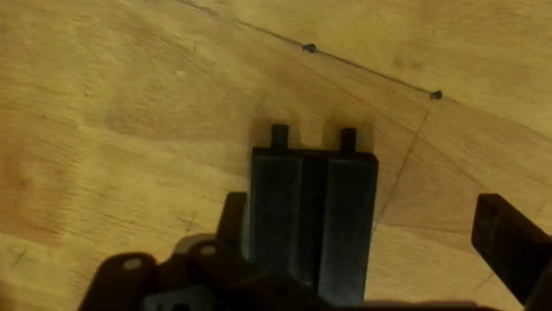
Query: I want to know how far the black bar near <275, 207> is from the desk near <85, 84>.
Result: Around 11 cm
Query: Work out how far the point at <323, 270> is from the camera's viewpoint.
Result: Around 22 cm
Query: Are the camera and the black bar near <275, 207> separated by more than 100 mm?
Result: Yes
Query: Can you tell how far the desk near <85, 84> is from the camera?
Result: Around 22 cm
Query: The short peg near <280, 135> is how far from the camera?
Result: Around 22 cm
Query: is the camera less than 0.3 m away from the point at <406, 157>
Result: Yes
